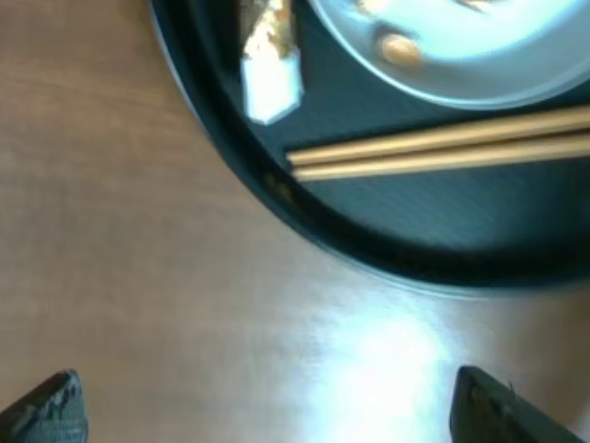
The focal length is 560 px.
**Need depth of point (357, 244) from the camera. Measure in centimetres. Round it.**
Roughly 27 cm from the viewpoint.

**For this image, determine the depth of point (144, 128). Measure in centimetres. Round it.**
It's 24 cm away.

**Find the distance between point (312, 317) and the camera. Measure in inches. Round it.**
The depth is 12 in.

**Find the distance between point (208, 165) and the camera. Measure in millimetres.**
257 mm or so.

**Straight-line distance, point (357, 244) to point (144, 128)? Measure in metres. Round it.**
Roughly 0.11 m.

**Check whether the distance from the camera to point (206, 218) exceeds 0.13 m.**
Yep.

